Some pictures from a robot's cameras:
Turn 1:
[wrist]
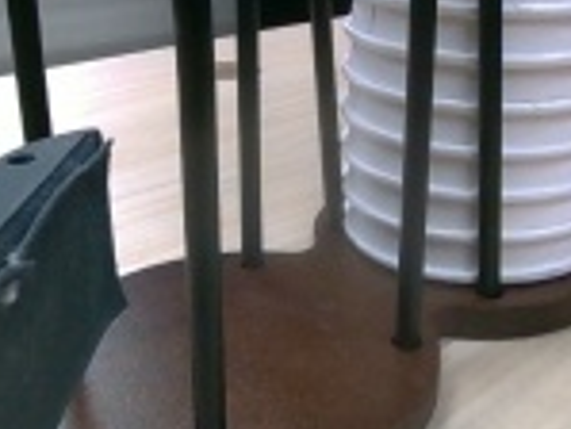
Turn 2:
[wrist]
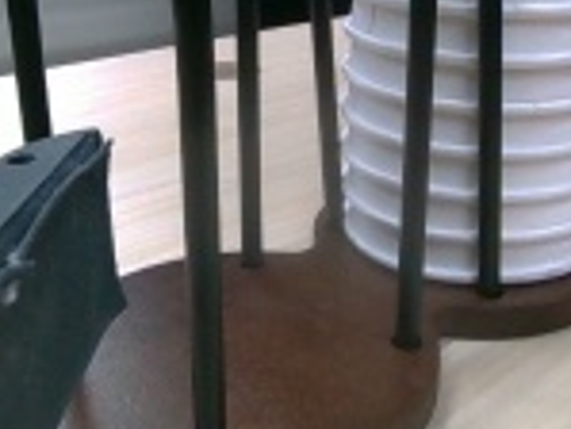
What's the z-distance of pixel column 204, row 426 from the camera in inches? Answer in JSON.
{"value_in": 7.1}
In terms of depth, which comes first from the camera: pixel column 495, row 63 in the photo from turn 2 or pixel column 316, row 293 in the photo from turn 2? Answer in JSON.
{"value": "pixel column 495, row 63 in the photo from turn 2"}
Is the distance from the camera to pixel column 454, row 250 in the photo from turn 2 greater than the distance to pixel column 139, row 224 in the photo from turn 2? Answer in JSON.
{"value": false}
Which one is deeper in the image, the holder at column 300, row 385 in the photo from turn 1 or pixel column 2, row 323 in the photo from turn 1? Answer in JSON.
{"value": "holder at column 300, row 385 in the photo from turn 1"}
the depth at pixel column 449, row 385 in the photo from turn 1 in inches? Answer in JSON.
{"value_in": 9.0}
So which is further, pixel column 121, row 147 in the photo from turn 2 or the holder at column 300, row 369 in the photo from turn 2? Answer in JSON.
{"value": "pixel column 121, row 147 in the photo from turn 2"}
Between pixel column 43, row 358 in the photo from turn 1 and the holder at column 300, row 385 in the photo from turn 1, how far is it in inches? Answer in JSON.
{"value_in": 5.4}
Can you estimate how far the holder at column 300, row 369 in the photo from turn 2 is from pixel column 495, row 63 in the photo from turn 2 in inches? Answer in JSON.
{"value_in": 3.7}
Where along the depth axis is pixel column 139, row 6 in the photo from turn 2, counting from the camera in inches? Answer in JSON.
{"value_in": 68.8}
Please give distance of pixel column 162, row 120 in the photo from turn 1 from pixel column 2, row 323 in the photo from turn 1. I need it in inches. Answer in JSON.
{"value_in": 15.3}
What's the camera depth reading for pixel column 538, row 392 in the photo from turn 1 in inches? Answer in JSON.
{"value_in": 8.8}
